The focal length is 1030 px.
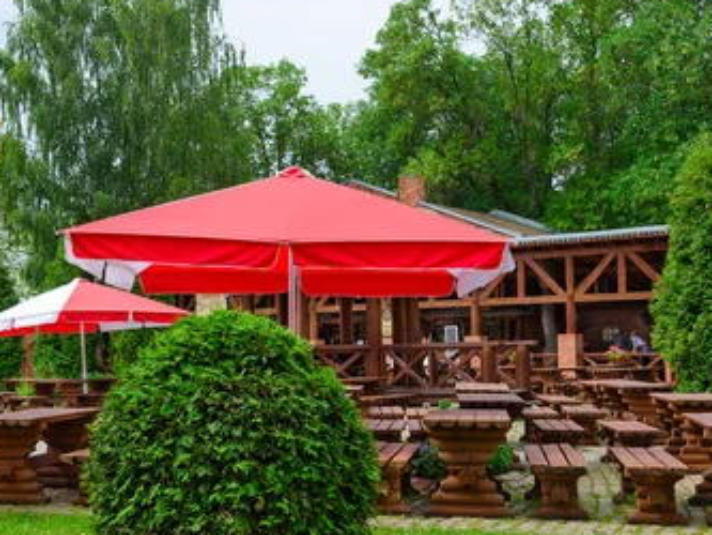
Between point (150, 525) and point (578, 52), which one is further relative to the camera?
point (578, 52)

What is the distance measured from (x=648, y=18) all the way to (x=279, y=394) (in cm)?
3088

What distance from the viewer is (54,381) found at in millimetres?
18474

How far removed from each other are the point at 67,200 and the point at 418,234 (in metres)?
21.7

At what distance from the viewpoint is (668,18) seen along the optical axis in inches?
1307

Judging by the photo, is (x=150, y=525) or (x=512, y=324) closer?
(x=150, y=525)

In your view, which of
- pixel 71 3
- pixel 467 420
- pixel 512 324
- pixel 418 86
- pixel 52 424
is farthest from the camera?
pixel 418 86

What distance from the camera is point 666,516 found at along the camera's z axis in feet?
24.6

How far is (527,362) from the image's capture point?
1293 centimetres

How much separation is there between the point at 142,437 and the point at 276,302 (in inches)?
974

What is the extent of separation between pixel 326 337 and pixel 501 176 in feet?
45.5

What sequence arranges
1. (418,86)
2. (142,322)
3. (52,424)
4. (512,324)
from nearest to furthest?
(52,424), (142,322), (512,324), (418,86)

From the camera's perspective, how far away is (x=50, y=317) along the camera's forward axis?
14481 mm

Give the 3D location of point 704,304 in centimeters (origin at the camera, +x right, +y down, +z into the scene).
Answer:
(642, 70, 1988)

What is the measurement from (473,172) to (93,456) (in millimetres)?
38620

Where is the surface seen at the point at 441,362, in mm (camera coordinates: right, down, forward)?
(1035, 1167, 12784)

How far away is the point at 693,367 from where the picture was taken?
19962 millimetres

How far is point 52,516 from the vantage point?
7677 millimetres

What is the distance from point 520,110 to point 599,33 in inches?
167

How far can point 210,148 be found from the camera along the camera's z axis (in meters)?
28.1

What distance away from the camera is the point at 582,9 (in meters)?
41.0

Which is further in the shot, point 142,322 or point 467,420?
point 142,322

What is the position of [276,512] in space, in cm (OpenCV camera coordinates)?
(-38, 118, 495)
